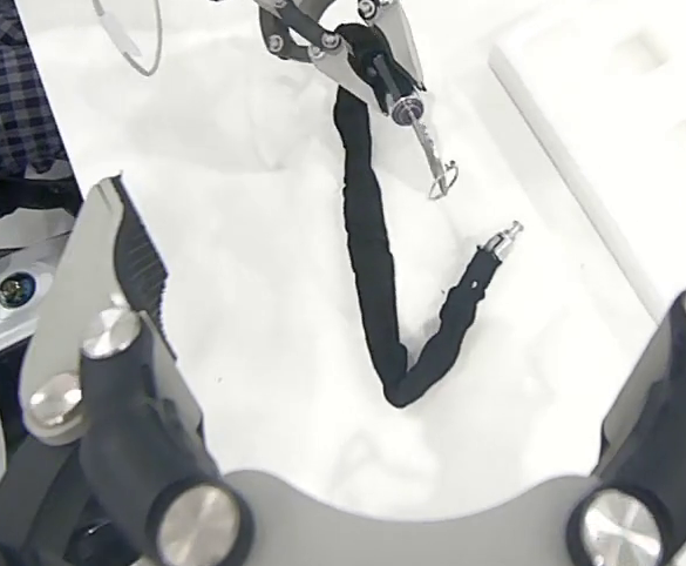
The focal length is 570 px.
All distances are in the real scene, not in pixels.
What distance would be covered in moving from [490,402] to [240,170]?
279mm

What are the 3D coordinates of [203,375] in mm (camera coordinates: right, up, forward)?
(-108, -68, 484)

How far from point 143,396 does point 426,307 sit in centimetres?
38.1

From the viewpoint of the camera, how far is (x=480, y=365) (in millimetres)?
441

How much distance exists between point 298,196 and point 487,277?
0.173 m

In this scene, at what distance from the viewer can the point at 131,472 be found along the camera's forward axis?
0.075m

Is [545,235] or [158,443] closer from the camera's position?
[158,443]

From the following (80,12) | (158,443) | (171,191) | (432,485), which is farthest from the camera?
(80,12)

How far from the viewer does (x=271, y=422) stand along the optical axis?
18.48 inches

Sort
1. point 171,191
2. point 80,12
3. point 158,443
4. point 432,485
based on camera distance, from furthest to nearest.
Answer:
point 80,12 > point 171,191 > point 432,485 > point 158,443

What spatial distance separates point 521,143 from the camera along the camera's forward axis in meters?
0.452

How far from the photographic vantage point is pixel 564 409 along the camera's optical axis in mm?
425

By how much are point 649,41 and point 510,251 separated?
217 mm

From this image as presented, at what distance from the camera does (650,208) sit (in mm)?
398

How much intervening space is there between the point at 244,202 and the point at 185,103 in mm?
113

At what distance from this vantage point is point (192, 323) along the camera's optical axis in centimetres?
49.1

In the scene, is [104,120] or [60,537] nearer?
[60,537]

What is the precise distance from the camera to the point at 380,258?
0.452 meters

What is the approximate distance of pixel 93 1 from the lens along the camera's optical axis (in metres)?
0.546

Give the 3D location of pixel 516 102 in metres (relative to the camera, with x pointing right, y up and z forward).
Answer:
(0.145, 0.151, 0.448)

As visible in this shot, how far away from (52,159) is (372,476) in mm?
537

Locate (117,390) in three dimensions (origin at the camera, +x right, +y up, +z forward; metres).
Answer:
(-0.030, -0.014, 0.084)

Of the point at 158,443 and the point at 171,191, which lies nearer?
the point at 158,443
